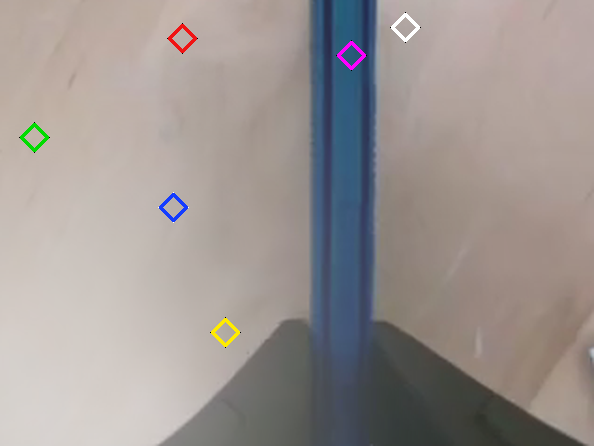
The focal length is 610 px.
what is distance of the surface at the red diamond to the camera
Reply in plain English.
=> Roughly 3.9 inches.
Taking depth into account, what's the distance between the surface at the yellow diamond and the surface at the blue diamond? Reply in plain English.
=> Estimated: 0.9 inches.
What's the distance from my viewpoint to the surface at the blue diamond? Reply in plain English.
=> Somewhere near 4.1 inches.
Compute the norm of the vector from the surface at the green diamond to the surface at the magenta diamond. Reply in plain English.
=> roughly 2.1 inches
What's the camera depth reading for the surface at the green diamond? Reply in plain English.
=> Somewhere near 4.0 inches.
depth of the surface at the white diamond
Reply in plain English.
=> Roughly 4.0 inches from the viewpoint.
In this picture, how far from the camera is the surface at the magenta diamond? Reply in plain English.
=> Maybe 3.7 inches.
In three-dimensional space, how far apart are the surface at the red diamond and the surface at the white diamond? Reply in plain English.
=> Approximately 1.4 inches.
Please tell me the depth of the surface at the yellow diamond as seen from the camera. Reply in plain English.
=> Approximately 4.2 inches.
